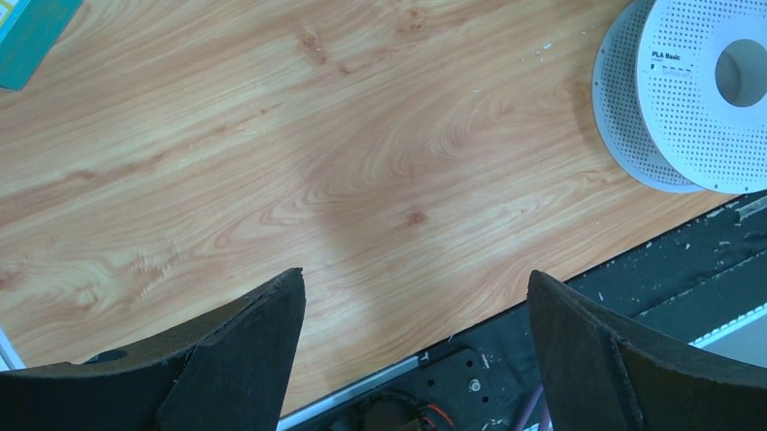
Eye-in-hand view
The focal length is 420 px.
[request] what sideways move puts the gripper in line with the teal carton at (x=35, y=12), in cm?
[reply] From here, 27.1 cm left.
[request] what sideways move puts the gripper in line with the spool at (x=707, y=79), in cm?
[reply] From here, 22.9 cm right.
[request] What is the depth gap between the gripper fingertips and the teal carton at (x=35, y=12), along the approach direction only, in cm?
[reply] Close to 22.3 cm.
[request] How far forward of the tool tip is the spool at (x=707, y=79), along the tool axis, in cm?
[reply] 22.0 cm.
